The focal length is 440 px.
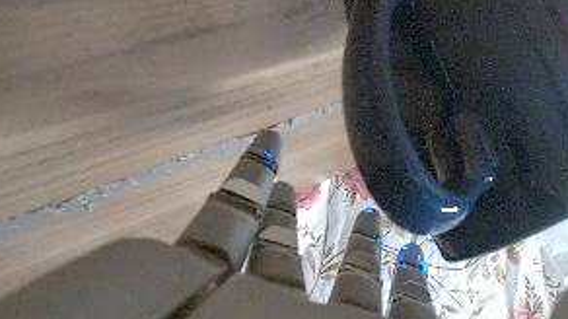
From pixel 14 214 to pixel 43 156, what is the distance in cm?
5.6

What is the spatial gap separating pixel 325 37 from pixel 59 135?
0.109 metres

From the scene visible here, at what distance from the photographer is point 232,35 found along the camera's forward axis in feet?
0.580

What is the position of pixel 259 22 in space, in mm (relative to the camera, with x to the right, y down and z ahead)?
(-6, -46, 175)

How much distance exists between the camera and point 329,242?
1.805ft

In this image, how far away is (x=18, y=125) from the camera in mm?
176

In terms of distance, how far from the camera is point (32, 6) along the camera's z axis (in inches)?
5.14

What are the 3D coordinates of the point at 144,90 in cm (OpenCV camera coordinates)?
(-4.8, -2.3, 18.7)

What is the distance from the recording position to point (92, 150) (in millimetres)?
215

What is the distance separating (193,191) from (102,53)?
191 millimetres

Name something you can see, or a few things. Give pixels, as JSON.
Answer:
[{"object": "mug", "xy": [493, 72]}]

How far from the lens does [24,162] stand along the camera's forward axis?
0.201 meters

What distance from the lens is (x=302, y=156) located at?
1.288ft

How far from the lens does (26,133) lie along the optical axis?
18.2 centimetres
